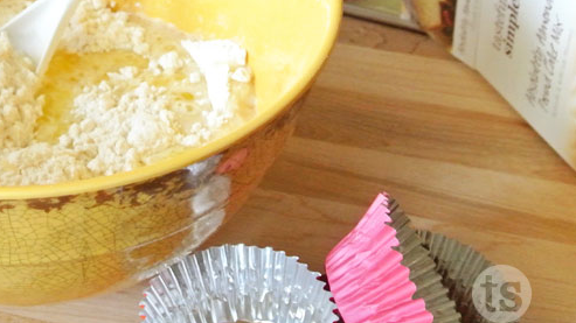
estimated 3D distance, the pink cupcake liner at <394, 296> to the silver foil cupcake liner at <236, 303> (millimeters)	69
